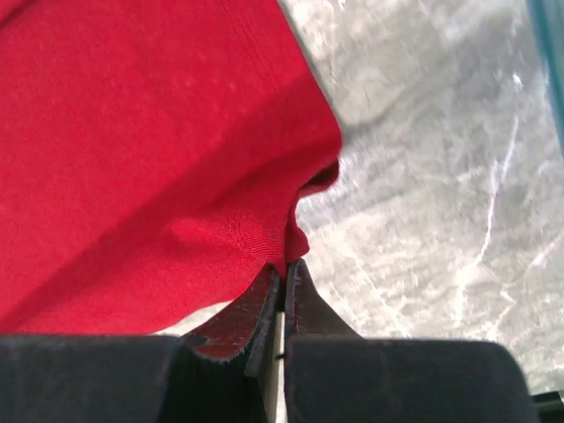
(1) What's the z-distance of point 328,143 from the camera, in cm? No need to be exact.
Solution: 20cm or so.
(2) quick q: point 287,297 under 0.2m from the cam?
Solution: Yes
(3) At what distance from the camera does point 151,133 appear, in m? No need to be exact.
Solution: Depth: 0.22m.
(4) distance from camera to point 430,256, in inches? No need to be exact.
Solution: Roughly 9in.
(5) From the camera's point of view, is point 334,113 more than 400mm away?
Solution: No
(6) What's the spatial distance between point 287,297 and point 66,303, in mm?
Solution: I get 263mm.
